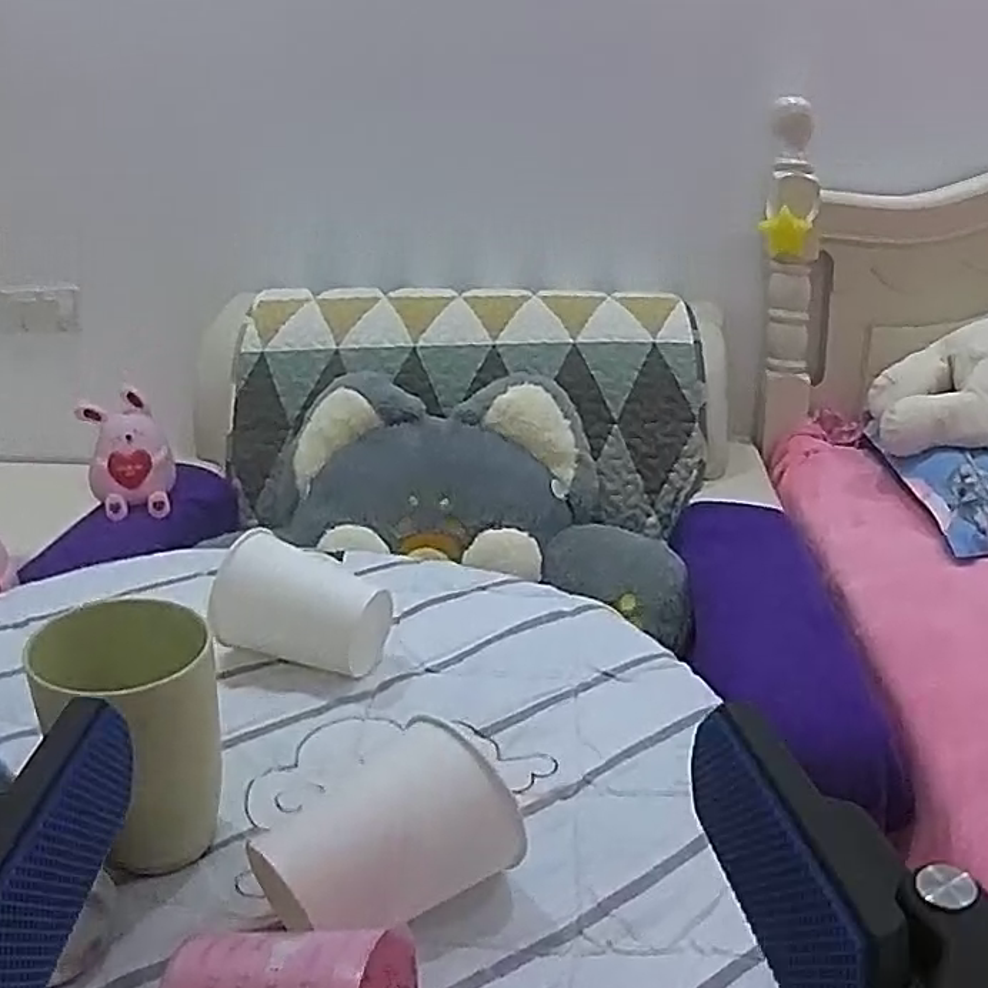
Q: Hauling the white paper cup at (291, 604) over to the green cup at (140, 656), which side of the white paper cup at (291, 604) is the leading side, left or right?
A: Left
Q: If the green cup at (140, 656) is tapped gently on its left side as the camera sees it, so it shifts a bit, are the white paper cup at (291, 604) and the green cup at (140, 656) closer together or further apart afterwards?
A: Closer together
